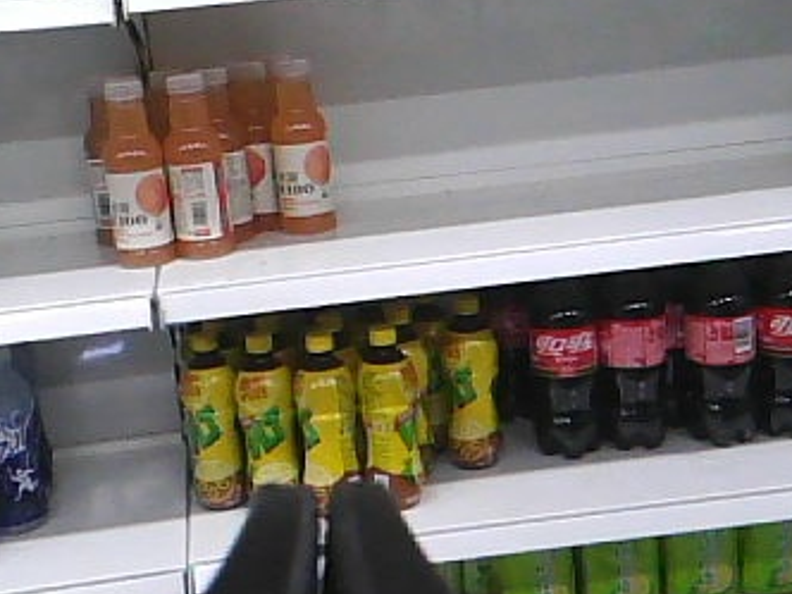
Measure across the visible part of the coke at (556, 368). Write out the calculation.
Physical span ≈ 7.3 cm
Edge pixels: (530, 368), (595, 368)
Span in the image = 595 - 530 = 65 px
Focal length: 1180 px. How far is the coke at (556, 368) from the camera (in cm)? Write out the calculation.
Depth = focal length * physical span / span in the image = 1180 * 7.3 / 65 = 132.5 cm
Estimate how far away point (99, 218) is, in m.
1.369
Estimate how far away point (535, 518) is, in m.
1.255
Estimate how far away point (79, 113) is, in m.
1.438
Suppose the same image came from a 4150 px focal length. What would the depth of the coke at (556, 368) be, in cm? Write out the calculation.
Depth = focal length * physical span / span in the image = 4150 * 7.3 / 65 = 466.1 cm
